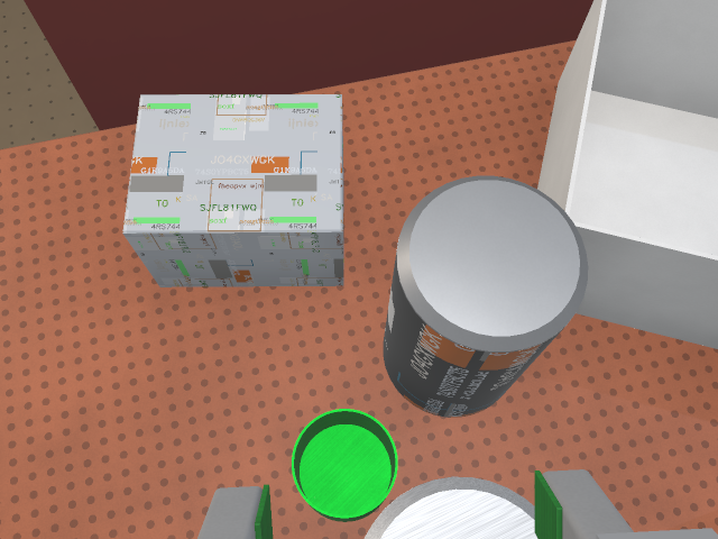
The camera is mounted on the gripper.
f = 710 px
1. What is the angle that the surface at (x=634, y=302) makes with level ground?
approx. 90 degrees
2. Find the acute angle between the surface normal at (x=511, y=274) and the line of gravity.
approx. 0 degrees
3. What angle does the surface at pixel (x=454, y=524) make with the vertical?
approx. 90 degrees
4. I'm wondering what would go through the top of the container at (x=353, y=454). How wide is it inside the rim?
approx. 4 cm
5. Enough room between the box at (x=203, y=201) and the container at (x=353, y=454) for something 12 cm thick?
no
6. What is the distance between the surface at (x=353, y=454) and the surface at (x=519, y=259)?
approx. 14 cm
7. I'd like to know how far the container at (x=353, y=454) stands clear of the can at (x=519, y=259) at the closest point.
approx. 2 cm
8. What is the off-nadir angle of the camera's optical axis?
approx. 22 degrees
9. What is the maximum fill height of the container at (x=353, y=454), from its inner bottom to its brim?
approx. 3 cm
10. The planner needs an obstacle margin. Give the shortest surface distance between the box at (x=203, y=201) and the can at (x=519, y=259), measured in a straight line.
approx. 3 cm
